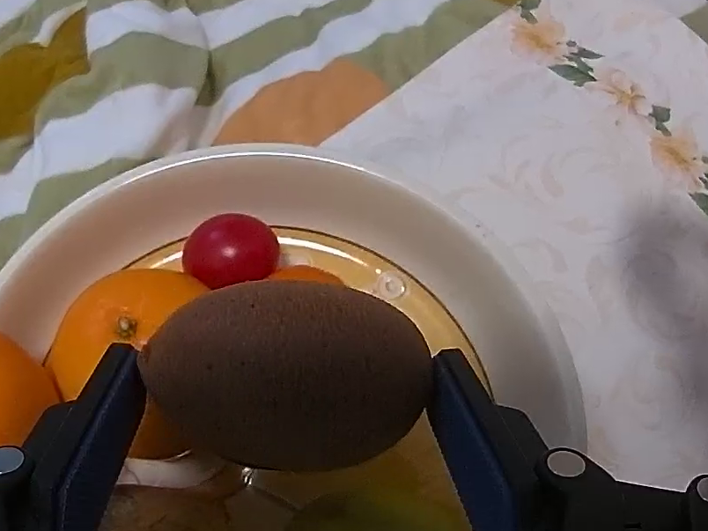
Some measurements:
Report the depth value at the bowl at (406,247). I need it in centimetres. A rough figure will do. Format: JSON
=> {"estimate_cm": 19}
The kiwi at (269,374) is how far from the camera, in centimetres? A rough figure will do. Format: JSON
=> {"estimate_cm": 10}
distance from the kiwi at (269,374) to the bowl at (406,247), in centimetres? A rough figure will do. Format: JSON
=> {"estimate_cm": 10}
